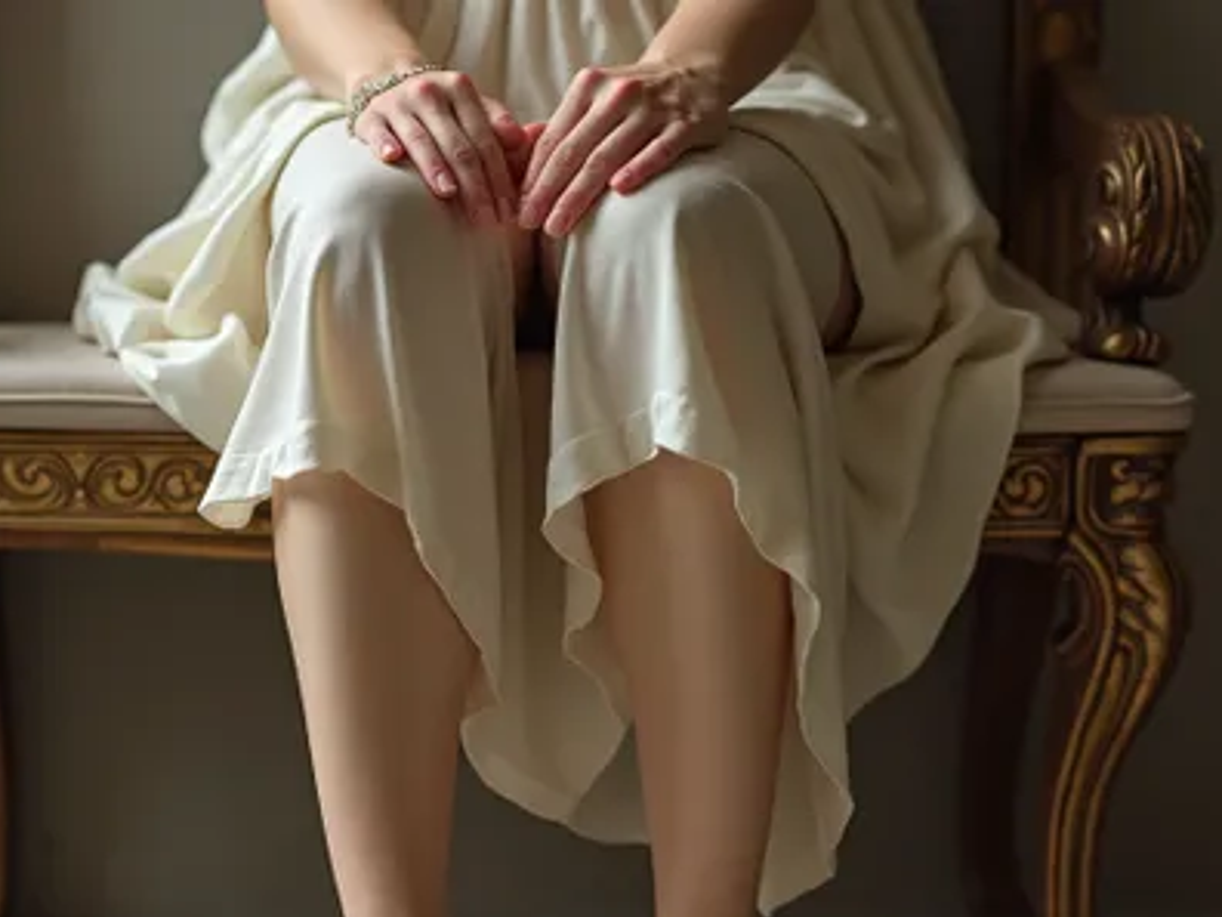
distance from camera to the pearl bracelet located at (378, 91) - 2.0 meters
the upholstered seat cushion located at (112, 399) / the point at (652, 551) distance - 0.4 meters
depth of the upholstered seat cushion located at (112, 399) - 2.1 meters
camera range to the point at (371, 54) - 2.1 meters
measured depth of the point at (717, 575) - 2.0 meters
